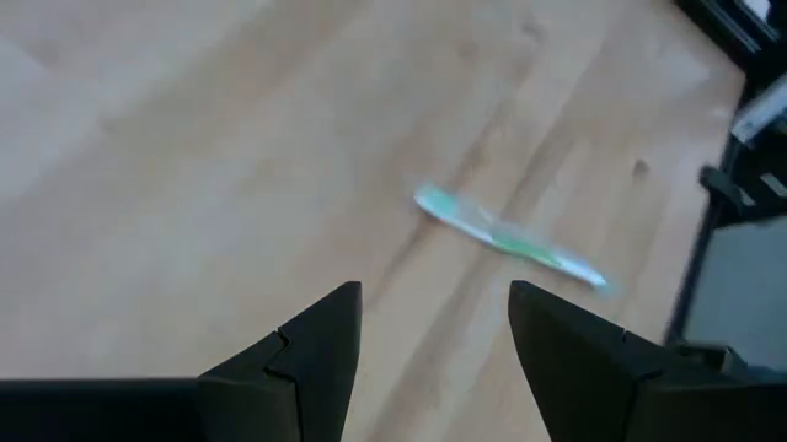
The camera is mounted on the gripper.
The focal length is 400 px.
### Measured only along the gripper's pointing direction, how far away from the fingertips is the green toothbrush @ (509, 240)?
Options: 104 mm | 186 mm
186 mm

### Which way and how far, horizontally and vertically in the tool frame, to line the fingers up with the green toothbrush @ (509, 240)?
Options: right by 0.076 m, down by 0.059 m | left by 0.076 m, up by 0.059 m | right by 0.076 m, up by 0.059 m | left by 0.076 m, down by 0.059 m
right by 0.076 m, down by 0.059 m

